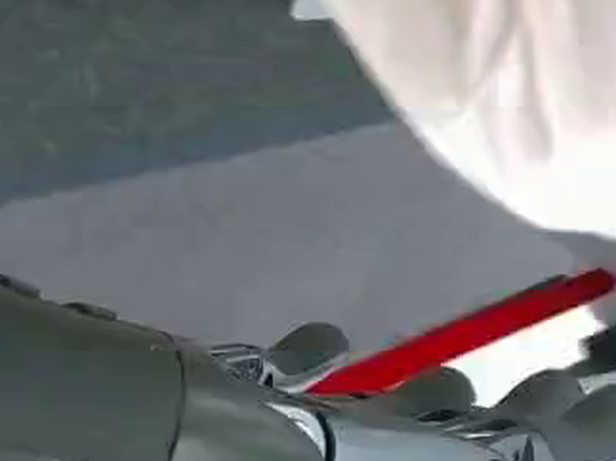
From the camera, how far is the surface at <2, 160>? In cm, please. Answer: 154.8 centimeters
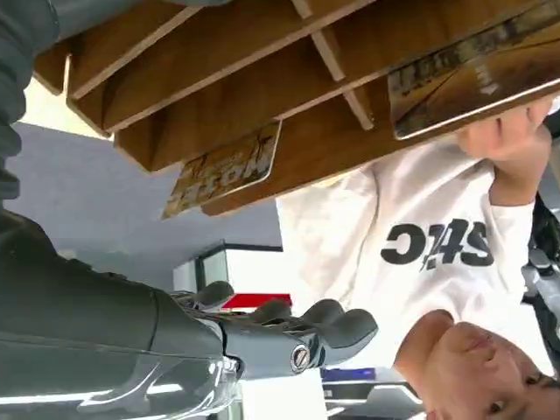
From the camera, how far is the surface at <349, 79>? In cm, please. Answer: 13.8 centimeters
